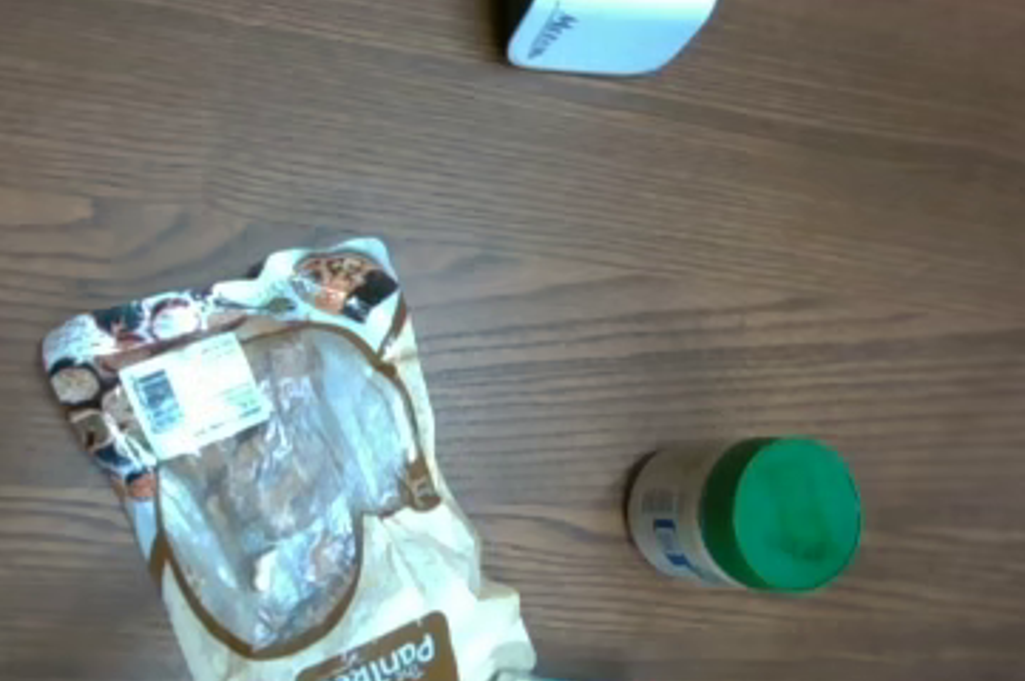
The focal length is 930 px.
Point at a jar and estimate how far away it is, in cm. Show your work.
Location: (745, 506)
Edge pixels: (628, 515), (861, 515)
Span in the image = 861 − 628 = 233 px
Real span ≈ 10.0 cm
Depth = focal length × real span ÷ span in the image = 930 × 10.0 ÷ 233 = 39.9 cm
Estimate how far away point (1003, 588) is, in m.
0.52
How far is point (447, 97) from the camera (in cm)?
43.5
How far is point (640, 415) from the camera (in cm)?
45.8
